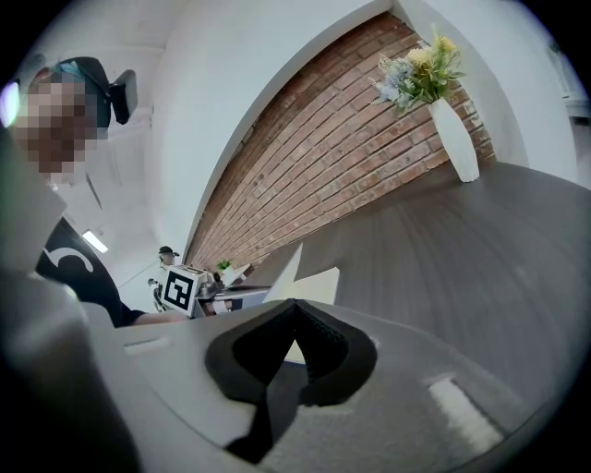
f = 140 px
From the viewpoint of this shot, is point [203, 294] under 80 millimeters away? Answer: no
From the viewpoint of this shot, is point [181, 258] under 3100 millimeters away? Answer: yes
From the viewpoint of this shot, is point [254, 255] under 600 millimeters away? Answer: no
